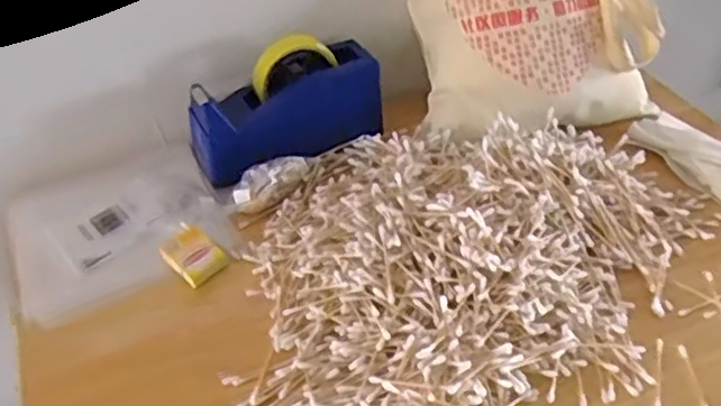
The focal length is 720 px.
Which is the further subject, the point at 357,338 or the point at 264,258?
the point at 264,258

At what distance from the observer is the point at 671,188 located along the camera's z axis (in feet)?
2.419

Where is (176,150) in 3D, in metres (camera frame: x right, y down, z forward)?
(-0.200, -0.057, 0.778)

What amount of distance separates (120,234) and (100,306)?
86 millimetres

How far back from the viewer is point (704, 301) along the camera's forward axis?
62.7 cm

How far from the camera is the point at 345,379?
0.561m

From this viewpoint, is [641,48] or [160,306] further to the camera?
[641,48]

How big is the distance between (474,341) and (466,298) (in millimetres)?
40

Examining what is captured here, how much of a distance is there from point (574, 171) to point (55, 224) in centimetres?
50.6

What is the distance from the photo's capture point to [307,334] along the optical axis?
1.977 ft

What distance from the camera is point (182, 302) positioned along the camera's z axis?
64.6 centimetres

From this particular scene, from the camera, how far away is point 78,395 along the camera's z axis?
0.578 meters

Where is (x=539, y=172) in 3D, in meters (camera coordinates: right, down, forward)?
(0.168, -0.029, 0.670)

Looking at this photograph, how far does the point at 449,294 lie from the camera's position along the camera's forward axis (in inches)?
23.43

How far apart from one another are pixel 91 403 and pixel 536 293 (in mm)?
375

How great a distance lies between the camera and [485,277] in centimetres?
59.1

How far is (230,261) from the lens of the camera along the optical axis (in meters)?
0.670

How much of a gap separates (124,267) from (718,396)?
52.0 cm

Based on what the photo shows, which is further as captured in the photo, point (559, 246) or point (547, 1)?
point (547, 1)

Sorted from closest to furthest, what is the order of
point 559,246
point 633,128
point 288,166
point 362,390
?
point 362,390
point 559,246
point 288,166
point 633,128

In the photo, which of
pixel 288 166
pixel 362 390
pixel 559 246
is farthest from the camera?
pixel 288 166

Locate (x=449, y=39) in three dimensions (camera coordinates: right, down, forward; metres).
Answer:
(0.095, -0.174, 0.762)

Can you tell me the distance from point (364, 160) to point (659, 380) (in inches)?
13.68
